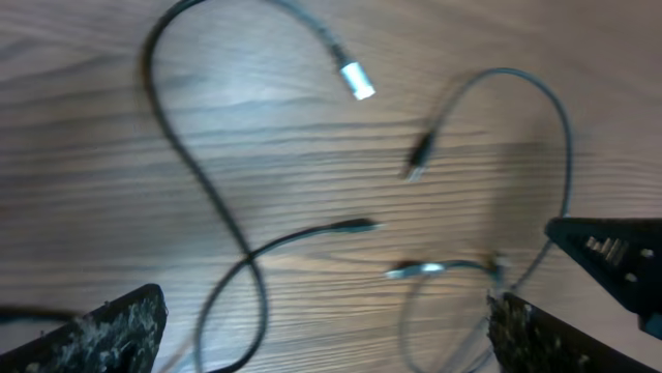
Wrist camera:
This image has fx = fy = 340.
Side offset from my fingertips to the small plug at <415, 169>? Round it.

7 centimetres to the right

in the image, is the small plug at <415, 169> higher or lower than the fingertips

Higher

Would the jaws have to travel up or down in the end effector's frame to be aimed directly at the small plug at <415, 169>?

Down

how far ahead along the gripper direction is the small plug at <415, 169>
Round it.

About 20 centimetres

